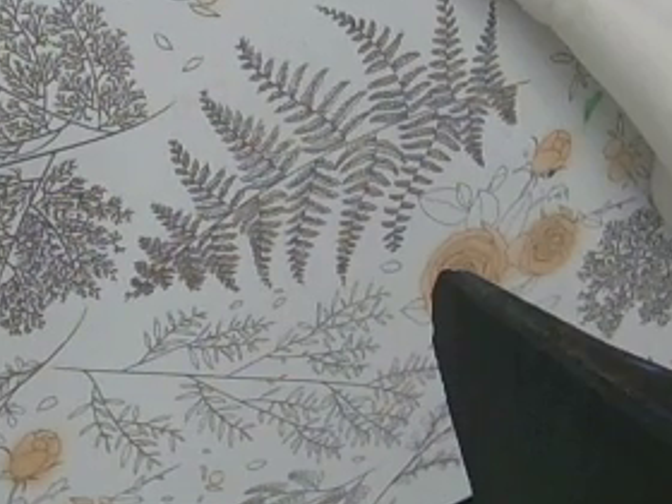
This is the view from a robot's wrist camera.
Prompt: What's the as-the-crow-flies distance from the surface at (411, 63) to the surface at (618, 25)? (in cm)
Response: About 6.7 cm

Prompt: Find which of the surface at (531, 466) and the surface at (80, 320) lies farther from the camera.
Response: The surface at (80, 320)

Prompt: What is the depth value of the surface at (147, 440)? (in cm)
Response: About 32.9 cm

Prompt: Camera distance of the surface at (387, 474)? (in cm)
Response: About 40.1 cm

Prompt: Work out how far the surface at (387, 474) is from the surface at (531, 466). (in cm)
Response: About 29.1 cm

